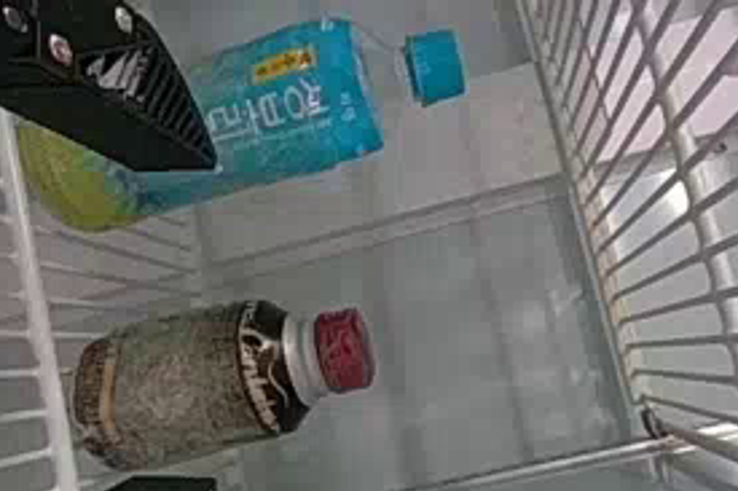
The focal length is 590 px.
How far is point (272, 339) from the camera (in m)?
0.251
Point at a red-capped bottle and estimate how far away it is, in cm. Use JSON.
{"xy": [205, 382], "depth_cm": 24.5}
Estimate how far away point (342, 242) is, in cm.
42.8
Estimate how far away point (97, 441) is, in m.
0.250
